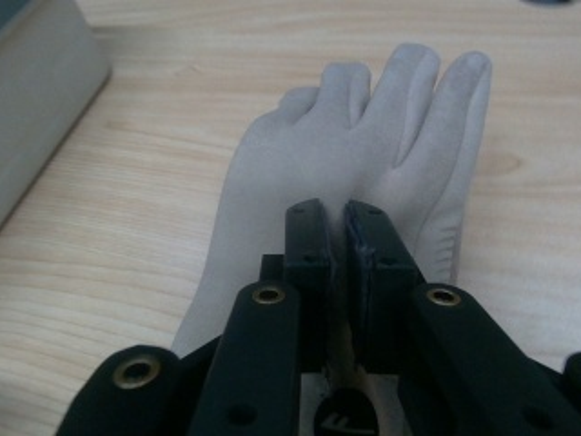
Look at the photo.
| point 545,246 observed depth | 17.4 centimeters |
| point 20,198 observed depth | 24.3 centimeters |
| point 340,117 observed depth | 15.7 centimeters |
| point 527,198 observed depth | 18.8 centimeters |
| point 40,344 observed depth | 18.8 centimeters |
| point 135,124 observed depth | 26.6 centimeters |
